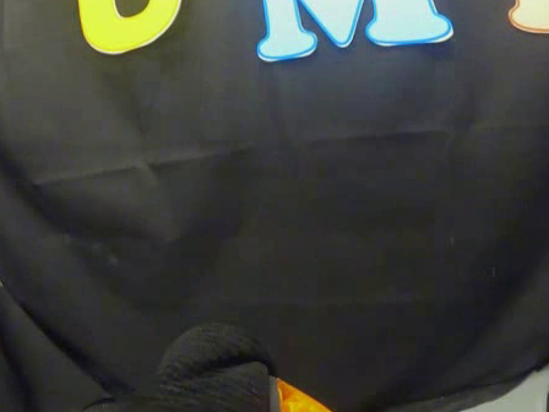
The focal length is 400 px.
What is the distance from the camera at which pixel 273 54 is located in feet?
1.997

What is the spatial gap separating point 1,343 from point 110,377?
14.41 inches

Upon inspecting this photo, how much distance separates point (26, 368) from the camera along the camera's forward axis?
95.8cm

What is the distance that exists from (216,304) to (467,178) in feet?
1.886

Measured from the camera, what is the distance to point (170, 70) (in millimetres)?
649

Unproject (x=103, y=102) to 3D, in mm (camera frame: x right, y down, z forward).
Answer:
(-330, -231, 685)

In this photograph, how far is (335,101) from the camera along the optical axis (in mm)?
611

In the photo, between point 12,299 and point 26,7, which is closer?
point 26,7

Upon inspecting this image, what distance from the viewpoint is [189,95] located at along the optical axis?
0.658 m

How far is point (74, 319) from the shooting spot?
896 millimetres

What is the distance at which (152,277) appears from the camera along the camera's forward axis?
31.57 inches

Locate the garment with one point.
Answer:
(204, 405)

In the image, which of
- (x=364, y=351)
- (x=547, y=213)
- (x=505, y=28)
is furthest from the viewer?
(x=364, y=351)

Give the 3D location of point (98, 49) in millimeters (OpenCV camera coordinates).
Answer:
(-346, -357, 666)

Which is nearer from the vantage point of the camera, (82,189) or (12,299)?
(82,189)

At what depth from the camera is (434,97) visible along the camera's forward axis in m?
0.578

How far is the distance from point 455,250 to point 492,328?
304mm

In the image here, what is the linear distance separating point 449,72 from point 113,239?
0.742 metres
